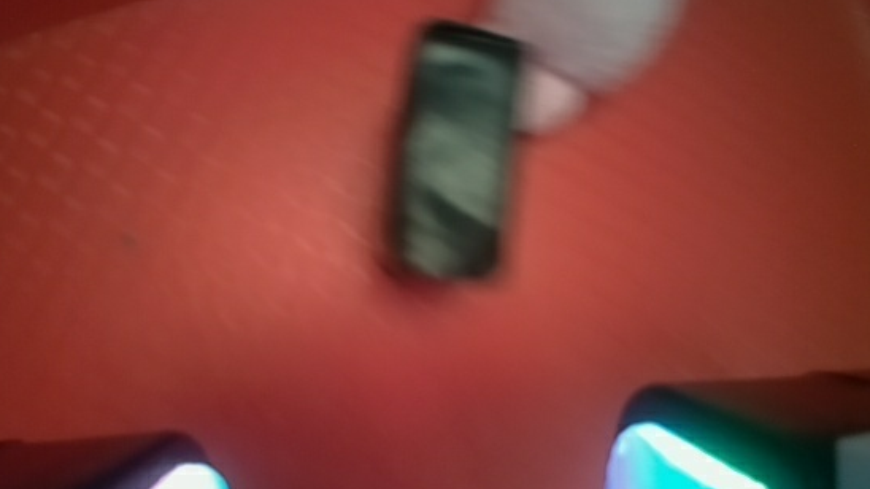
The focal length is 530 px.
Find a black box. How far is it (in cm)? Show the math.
Location: (453, 151)
Edges: (434, 280), (478, 27)
Size in pixels = √((478 − 434)² + (280 − 27)²) = 257 px
Actual size ≈ 4.6 cm
Depth = focal length × actual size ÷ size in pixels = 530 × 4.6 ÷ 257 = 9.5 cm
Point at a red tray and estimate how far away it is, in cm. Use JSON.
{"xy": [183, 210], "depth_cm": 12.1}
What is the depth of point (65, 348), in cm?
11.5
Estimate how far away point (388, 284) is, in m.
0.128
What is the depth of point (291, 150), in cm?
12.7
